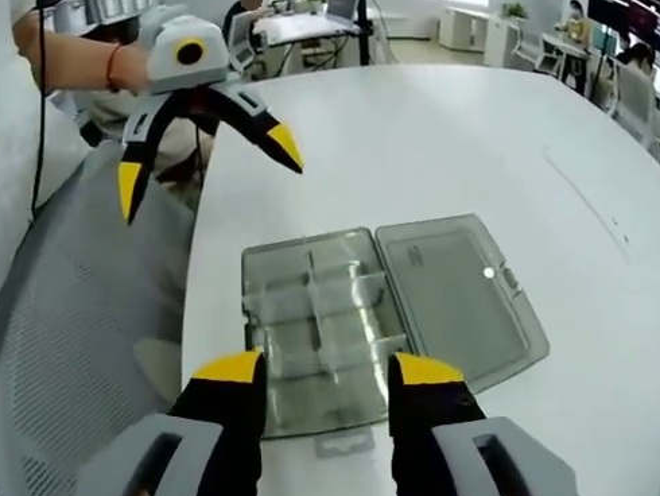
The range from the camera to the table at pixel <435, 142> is 415 millimetres.
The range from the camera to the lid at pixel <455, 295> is 228 millimetres.
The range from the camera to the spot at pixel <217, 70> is 191 millimetres.
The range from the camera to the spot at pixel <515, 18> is 2010 millimetres.
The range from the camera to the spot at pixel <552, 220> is 295 millimetres.
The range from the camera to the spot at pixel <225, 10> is 2495 millimetres.
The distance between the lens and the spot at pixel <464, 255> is 251 millimetres.
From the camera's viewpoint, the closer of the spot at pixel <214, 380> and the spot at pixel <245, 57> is the spot at pixel <214, 380>.
